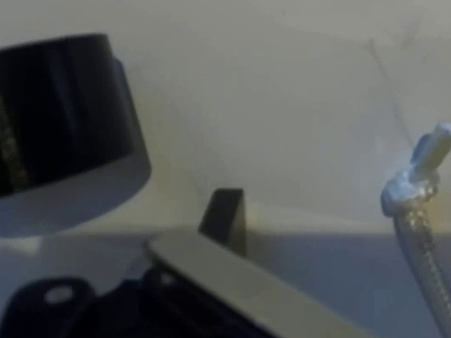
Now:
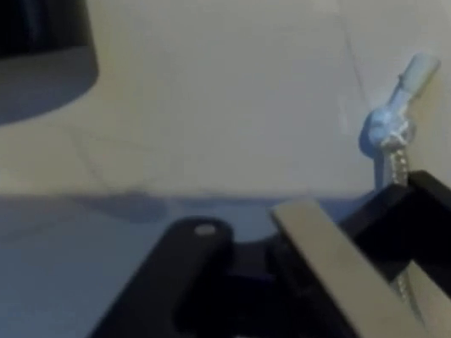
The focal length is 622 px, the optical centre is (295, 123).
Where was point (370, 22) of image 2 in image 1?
[418, 87]
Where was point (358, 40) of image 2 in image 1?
[407, 106]
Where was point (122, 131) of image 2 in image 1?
[180, 222]
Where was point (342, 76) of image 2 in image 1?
[394, 145]
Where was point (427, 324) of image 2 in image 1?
out of view
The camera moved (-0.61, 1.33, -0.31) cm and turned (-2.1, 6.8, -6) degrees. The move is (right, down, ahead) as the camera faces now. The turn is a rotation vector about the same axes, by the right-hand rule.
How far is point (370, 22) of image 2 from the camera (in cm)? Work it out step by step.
Same point in image 1: (418, 87)
Lens distortion: small
Corrected for the turn = (418, 87) rotated by (2.1, -6.8, 6) degrees = (347, 74)
Shift in y = 74 − 22 = 52 px
Pixels from centre = 74 − 123 = -49 px
Depth = (focal length × move down − pixels from centre × move ahead) / shift = (622 × 1.33 − (-49) × (-0.31)) / 52 = (827.26 − 15.19) / 52 = 812.07 / 52 = 15.6 cm
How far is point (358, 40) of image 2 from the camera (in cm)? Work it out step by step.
Same point in image 1: (407, 106)
Lens distortion: small
Corrected for the turn = (407, 106) rotated by (2.1, -6.8, 6) degrees = (335, 91)
Shift in y = 91 − 40 = 51 px
Pixels from centre = 91 − 123 = -32 px
Depth = (focal length × move down − pixels from centre × move ahead) / shift = (622 × 1.33 − (-32) × (-0.31)) / 51 = (827.26 − 9.92) / 51 = 817.34 / 51 = 16.0 cm
